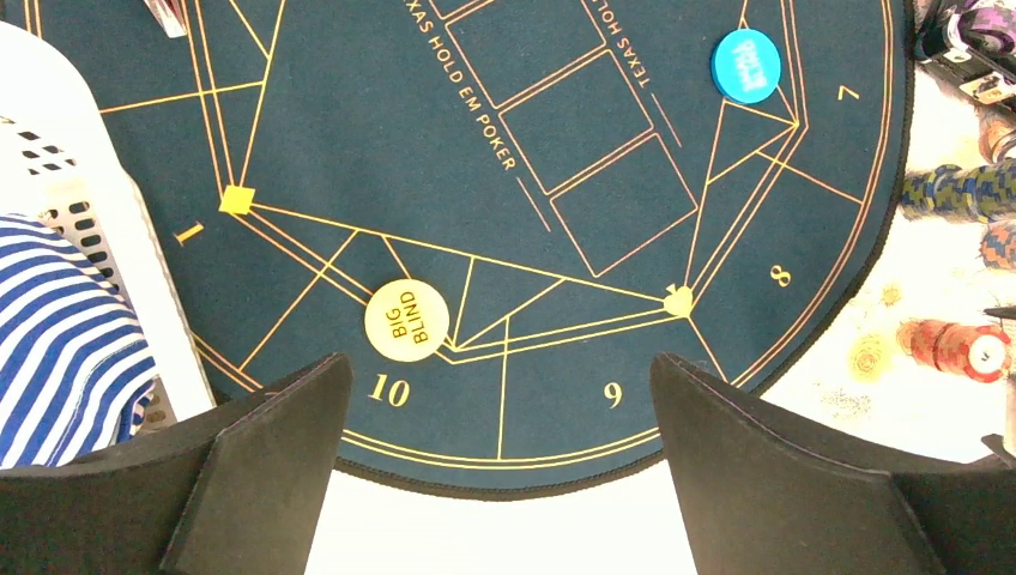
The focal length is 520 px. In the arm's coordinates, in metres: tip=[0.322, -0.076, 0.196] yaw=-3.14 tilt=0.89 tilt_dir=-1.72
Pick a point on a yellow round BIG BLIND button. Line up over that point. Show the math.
Yellow round BIG BLIND button: pixel (407, 308)
Going straight down, the gripper lands at: (453, 322)
Gap right in the picture ~ -0.028 m
Gap up in the picture ~ 0.009 m
Picture right, in the arm's axes = (cos(yaw), sin(yaw)) = (cos(-3.14), sin(-3.14)) = (-1.000, -0.002)
Picture up, in the arm's axes = (-sin(yaw), cos(yaw)) = (0.002, -1.000)
Move = gap right * picture right + gap up * picture up = -0.028 * (-1.000, -0.002) + 0.009 * (0.002, -1.000) = (0.028, -0.009) m
Goal = tip + move = (0.322, -0.076) + (0.028, -0.009) = (0.350, -0.085) m
Distance to move = sqrt(0.028**2 + (-0.009)**2) = 0.029 m
Lined up before moving (within 0.02 m)? 0.029 >= 0.02, so no
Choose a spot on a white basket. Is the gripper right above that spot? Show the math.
White basket: pixel (65, 180)
Going straight down, the gripper lands at: (453, 322)
Gap right in the picture ~ -0.212 m
Gap up in the picture ~ 0.079 m
Picture right, in the arm's axes = (cos(yaw), sin(yaw)) = (cos(-3.14), sin(-3.14)) = (-1.000, -0.002)
Picture up, in the arm's axes = (-sin(yaw), cos(yaw)) = (0.002, -1.000)
Move = gap right * picture right + gap up * picture up = -0.212 * (-1.000, -0.002) + 0.079 * (0.002, -1.000) = (0.212, -0.079) m
Goal = tip + move = (0.322, -0.076) + (0.212, -0.079) = (0.534, -0.155) m
Distance to move = sqrt(0.212**2 + (-0.079)**2) = 0.226 m
Lined up (within 0.02 m)? 0.226 >= 0.02, so no
